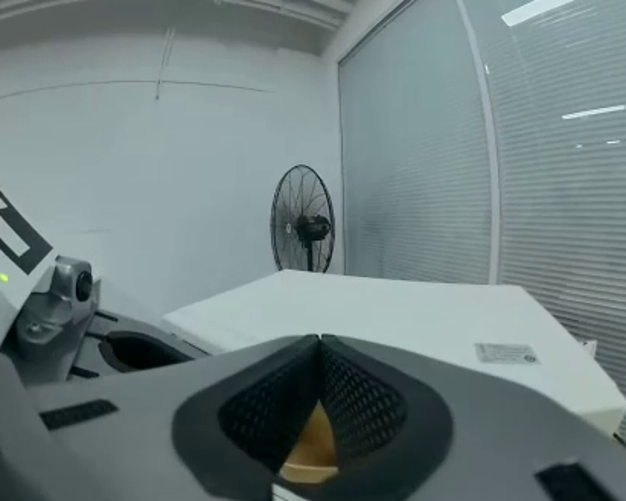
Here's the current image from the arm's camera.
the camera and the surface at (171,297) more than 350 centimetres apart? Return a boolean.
False

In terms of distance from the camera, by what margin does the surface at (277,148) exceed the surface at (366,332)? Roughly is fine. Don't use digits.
One hundred forty-four centimetres

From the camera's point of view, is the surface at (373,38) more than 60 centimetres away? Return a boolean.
True

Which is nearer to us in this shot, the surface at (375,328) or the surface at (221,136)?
The surface at (375,328)

